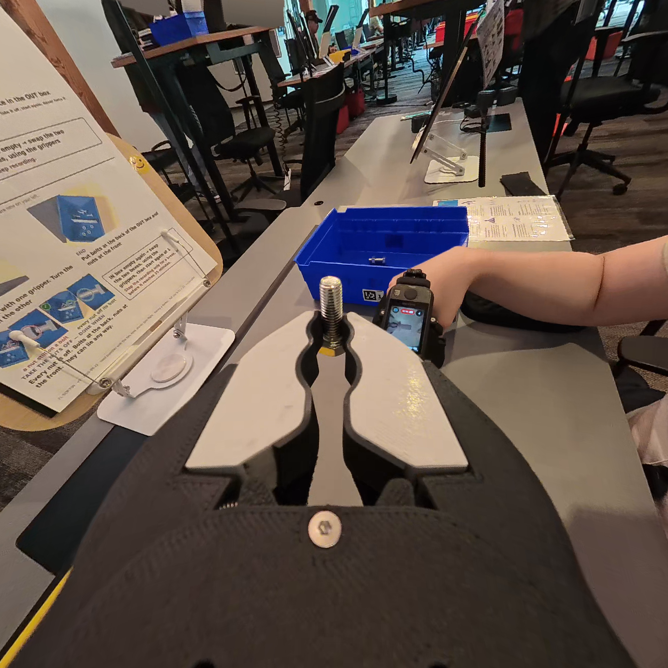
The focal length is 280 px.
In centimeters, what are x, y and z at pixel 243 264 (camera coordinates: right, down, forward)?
(-23.8, -18.3, 74.0)

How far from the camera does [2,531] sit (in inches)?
14.63

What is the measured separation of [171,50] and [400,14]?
4.593ft

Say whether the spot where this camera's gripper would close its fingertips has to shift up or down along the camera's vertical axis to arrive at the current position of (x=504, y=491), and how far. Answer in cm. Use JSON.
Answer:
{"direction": "down", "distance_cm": 4.2}

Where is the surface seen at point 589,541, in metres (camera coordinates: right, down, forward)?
(0.247, 0.200, 0.270)

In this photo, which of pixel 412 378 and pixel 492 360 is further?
pixel 492 360

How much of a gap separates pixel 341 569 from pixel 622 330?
1703 millimetres

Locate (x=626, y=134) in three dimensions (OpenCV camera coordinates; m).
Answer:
(2.556, -1.741, 2.449)

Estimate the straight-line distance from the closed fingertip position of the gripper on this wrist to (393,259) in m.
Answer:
0.536

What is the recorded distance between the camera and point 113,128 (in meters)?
2.290

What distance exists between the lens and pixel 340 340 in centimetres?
13.1

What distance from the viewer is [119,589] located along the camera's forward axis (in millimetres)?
43

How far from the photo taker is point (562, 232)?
59.9 cm

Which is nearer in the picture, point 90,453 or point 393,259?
point 90,453

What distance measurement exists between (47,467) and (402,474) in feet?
1.983

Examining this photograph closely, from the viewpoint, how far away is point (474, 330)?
46.5 centimetres

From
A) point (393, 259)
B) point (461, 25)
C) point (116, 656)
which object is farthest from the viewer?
point (461, 25)

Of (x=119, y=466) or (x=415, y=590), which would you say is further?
(x=119, y=466)

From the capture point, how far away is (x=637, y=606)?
0.238 meters

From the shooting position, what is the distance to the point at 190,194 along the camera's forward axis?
2.275 metres

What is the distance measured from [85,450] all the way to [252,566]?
1.832ft

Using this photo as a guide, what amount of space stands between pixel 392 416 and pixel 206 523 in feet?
0.157

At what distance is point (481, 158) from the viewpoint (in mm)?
1010

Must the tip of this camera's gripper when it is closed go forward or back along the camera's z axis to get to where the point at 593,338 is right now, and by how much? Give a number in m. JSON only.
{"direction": "forward", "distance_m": 0.274}

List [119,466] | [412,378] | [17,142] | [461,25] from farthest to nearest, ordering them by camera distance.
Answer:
1. [461,25]
2. [119,466]
3. [17,142]
4. [412,378]

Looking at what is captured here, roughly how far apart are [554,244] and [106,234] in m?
0.778

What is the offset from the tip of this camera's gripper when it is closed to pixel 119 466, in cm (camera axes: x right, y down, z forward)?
(-31.1, 20.1, 26.3)
